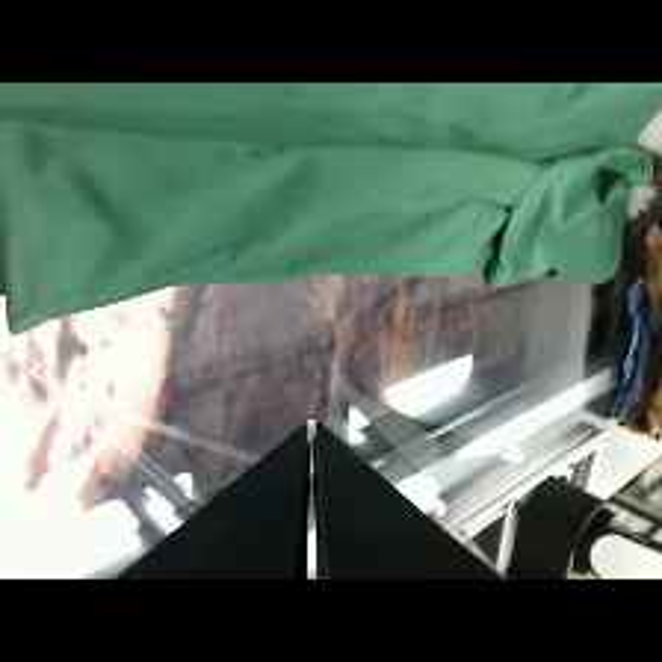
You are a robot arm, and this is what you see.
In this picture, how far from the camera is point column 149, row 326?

42.7 centimeters.

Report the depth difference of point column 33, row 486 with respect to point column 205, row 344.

-6.6 centimeters.

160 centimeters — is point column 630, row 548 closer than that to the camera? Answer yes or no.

Yes.

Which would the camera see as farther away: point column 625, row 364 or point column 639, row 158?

Point column 625, row 364.

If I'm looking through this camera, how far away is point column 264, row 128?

40.6 centimeters.

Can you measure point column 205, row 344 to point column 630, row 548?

54.2 centimeters.

